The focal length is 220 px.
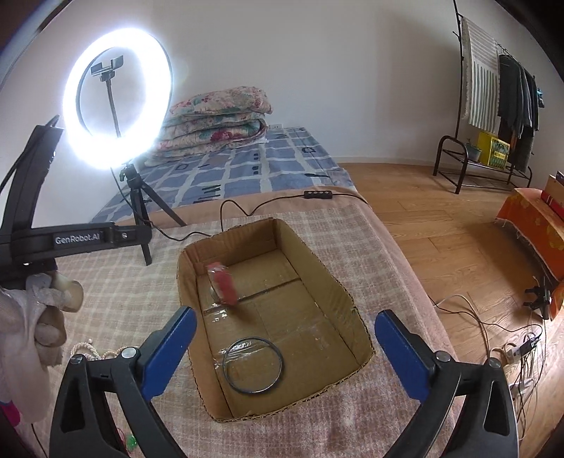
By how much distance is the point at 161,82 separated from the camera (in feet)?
0.72

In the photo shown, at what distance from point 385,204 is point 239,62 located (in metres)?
1.32

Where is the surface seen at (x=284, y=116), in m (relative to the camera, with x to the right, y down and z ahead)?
(0.009, -0.914, 1.352)

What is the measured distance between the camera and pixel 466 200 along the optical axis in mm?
1130

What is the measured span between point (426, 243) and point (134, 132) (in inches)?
43.07

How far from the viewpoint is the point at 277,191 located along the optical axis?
560mm

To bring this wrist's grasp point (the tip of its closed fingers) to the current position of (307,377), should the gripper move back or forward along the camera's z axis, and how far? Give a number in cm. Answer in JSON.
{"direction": "forward", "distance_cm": 7.9}

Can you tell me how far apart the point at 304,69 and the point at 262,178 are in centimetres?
109.2

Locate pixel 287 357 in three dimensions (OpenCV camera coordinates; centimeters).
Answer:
(0.4, 13.1, 22.9)

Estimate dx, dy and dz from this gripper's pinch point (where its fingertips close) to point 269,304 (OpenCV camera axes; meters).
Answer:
(-0.020, 0.047, 0.164)

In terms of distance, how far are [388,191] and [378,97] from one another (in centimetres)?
77.7

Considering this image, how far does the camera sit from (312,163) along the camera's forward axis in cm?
77.2

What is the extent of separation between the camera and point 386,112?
131.5cm

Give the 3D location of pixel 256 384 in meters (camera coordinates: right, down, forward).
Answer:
(-0.031, 0.156, 0.206)

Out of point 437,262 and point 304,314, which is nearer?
point 304,314

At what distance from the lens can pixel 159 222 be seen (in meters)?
0.50

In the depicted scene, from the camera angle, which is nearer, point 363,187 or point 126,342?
point 126,342

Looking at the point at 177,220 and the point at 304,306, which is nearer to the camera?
the point at 304,306

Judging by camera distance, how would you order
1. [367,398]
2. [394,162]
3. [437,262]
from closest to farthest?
[367,398], [437,262], [394,162]

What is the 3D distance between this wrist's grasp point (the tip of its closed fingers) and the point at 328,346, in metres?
0.14

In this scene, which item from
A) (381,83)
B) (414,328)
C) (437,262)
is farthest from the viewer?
(381,83)

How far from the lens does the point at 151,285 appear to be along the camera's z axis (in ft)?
1.11

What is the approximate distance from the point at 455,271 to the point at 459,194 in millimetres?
915

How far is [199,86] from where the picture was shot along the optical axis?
3.682ft

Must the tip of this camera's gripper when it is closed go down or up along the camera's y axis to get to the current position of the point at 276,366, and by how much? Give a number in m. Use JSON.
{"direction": "down", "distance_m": 0.103}

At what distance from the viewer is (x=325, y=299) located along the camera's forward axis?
268 millimetres

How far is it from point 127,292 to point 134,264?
3.20 inches
